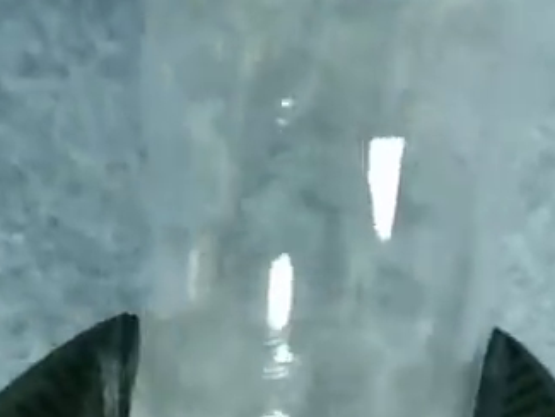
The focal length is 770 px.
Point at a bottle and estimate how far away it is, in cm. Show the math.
Location: (338, 79)
Endpoints: (147, 196), (504, 201)
Apparent span = √((504 - 147)² + (201 - 196)²) = 357 px
Actual span ≈ 5.2 cm
Distance from the camera = focal length × actual span / apparent span = 770 × 5.2 / 357 = 11.2 cm
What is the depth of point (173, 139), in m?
0.110
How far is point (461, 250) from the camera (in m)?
0.116
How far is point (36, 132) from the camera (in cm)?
11.1
